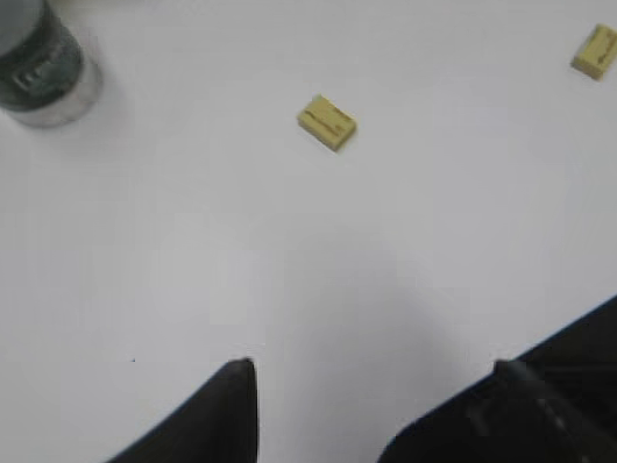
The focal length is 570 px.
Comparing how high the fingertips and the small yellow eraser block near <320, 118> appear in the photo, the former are lower.
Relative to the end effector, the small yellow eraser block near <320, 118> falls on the left.
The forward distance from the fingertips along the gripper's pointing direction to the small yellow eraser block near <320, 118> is 25 centimetres.
